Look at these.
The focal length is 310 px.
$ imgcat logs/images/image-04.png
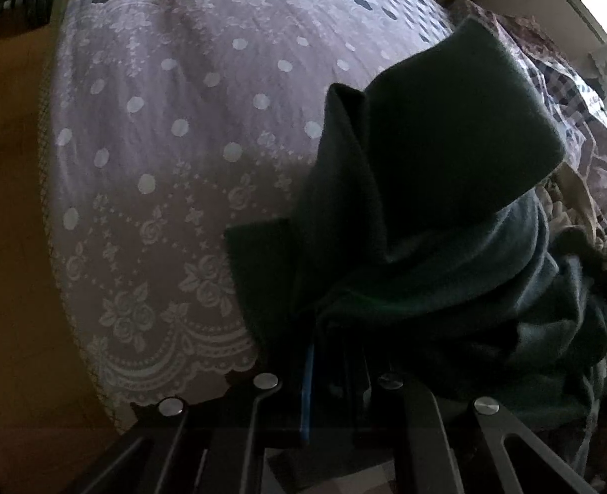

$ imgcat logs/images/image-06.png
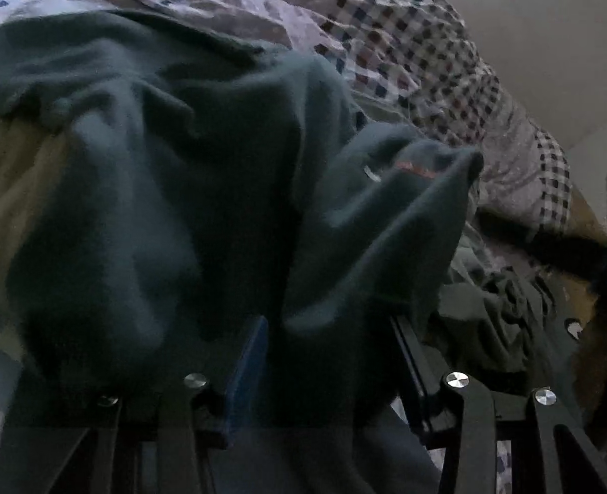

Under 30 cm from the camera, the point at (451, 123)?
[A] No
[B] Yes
[A] No
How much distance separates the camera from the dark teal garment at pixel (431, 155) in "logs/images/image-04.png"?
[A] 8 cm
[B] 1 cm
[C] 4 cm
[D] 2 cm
[A] 8 cm
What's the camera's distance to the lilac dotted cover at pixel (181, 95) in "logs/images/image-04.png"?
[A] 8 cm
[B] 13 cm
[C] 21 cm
[B] 13 cm
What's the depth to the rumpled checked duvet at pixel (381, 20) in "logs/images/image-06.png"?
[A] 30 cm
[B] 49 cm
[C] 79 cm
[B] 49 cm
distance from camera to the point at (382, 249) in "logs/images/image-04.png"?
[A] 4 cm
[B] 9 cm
[B] 9 cm
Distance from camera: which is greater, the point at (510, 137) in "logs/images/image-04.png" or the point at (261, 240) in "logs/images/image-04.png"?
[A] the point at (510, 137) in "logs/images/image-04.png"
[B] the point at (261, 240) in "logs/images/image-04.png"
[B] the point at (261, 240) in "logs/images/image-04.png"
